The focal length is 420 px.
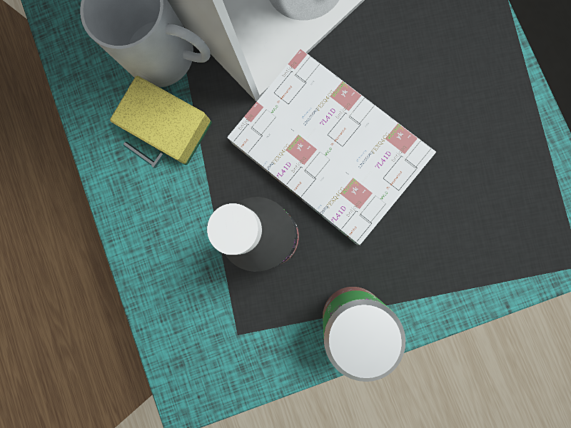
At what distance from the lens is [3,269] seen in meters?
0.564

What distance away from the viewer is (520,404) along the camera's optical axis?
1213 mm

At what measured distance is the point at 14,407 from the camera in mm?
497

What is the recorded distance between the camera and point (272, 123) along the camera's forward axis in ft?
1.498

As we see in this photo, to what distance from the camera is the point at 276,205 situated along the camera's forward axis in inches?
13.16

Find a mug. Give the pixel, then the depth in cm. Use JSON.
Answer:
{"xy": [153, 51], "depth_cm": 42.5}

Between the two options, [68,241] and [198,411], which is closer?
[198,411]

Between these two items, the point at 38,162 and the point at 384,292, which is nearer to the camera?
the point at 384,292

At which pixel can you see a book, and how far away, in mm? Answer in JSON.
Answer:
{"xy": [330, 146], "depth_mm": 450}

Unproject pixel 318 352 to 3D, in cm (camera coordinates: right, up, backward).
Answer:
(3.6, -15.2, -46.4)

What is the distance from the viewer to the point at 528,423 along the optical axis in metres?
1.208

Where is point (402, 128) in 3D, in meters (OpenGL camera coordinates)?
(0.123, 0.090, -0.445)

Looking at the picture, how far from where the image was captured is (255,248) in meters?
0.273

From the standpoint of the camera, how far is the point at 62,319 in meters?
0.640

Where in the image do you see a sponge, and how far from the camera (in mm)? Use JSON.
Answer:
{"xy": [161, 120], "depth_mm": 463}

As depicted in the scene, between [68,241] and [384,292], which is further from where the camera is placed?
[68,241]

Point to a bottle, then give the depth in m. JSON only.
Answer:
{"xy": [248, 231], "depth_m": 0.246}

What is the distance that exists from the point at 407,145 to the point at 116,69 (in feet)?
1.154

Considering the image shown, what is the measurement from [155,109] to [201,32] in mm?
97

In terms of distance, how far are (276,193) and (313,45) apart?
0.175m

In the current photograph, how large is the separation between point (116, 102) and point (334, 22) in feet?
0.893
